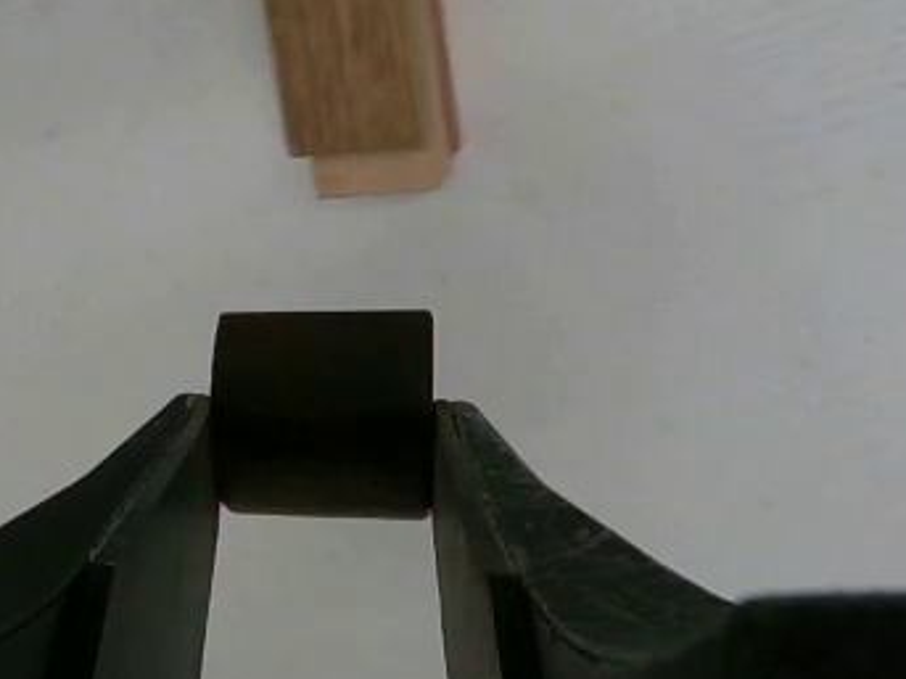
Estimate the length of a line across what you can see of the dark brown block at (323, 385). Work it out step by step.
Real span ≈ 2.9 cm
Opposite edges: (323, 313), (323, 516)
Apparent span = 516 - 313 = 203 px
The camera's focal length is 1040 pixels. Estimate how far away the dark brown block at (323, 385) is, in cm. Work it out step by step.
Distance = focal length · real span / apparent span = 1040 · 2.9 / 203 = 14.9 cm
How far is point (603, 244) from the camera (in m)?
0.257
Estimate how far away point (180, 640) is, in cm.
11.7
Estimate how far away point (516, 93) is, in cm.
24.9
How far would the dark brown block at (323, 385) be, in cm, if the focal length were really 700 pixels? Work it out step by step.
Distance = focal length · real span / apparent span = 700 · 2.9 / 203 = 10.0 cm
